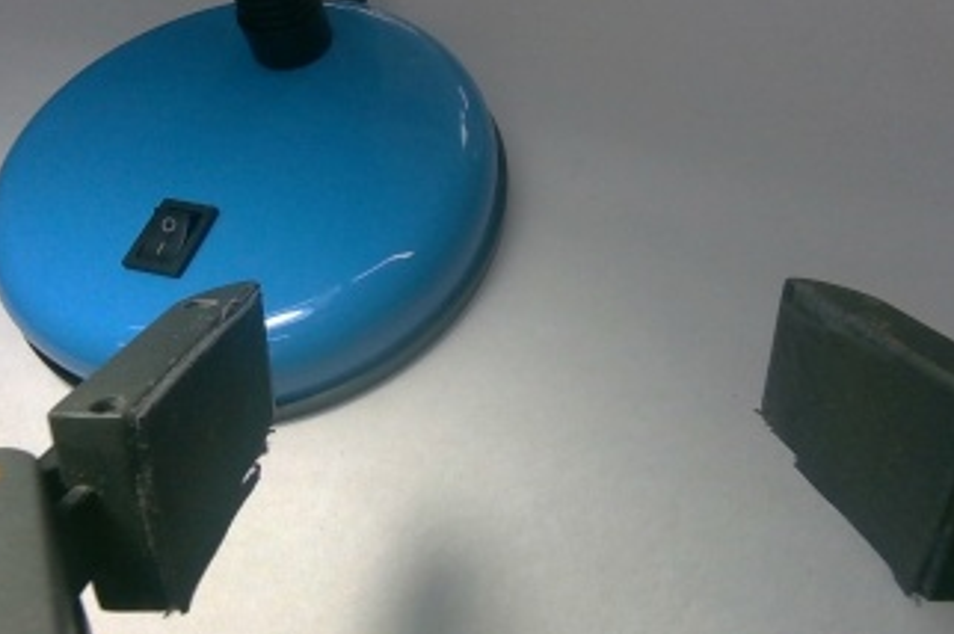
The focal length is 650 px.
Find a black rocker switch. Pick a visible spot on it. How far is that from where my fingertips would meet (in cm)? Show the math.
Where the fingertips would meet: pixel (523, 372), depth ≈ 11.2 cm
Black rocker switch: pixel (170, 238), depth ≈ 15.2 cm
Ahead = object depth - fingertip depth = 15.2 - 11.2 = 4.0 cm
Right of the fingertips ≈ -8.1 cm
Down from the fingertips ≈ -2.9 cm
Straight-line distance = √(ahead² + right² + down²) = √(4.0² + (-8.1)² + (-2.9)²) = 9.5 cm
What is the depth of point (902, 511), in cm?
7.3
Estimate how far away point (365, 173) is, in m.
0.163
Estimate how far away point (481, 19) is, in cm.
23.1
